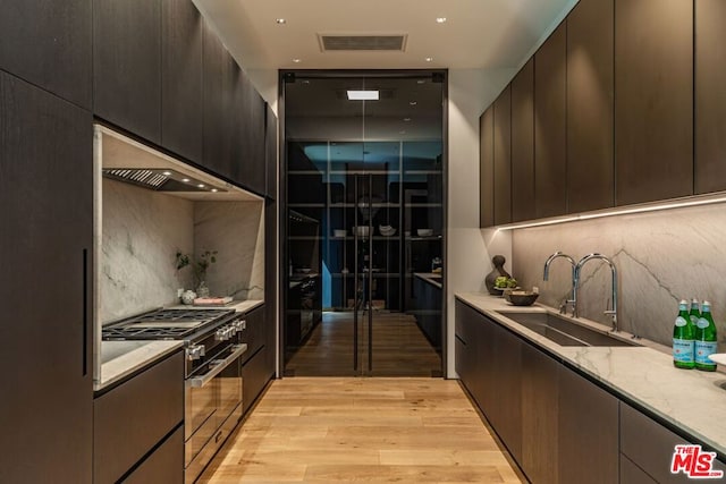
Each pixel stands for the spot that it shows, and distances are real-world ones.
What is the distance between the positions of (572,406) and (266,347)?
114 inches

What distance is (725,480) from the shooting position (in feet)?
3.55

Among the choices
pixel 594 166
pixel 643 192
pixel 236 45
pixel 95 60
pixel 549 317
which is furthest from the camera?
pixel 236 45

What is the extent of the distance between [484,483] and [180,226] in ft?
9.32

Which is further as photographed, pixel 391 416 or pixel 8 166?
pixel 391 416

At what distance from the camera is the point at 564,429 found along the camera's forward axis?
2.00m

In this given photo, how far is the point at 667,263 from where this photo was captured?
7.39 ft

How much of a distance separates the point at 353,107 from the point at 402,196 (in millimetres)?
1027

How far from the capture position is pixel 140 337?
2.32m

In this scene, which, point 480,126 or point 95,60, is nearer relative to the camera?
point 95,60

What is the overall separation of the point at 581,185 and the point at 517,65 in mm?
2672

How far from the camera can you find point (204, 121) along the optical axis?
8.57 feet

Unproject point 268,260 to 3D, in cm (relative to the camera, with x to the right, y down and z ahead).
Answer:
(-87, 17, 439)

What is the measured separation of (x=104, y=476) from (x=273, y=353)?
311cm

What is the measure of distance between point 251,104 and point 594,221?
2.56 m

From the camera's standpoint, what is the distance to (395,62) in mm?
4578

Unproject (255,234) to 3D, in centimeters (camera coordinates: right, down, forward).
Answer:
(-94, -7, 424)

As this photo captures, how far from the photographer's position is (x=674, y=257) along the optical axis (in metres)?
2.20

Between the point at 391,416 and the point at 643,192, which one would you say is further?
the point at 391,416

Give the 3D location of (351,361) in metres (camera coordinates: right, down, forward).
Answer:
(-0.12, 1.20, 4.85)

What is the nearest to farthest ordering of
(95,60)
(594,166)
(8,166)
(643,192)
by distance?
1. (8,166)
2. (95,60)
3. (643,192)
4. (594,166)

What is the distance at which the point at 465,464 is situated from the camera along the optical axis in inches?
114

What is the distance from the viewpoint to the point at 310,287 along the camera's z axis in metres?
4.90
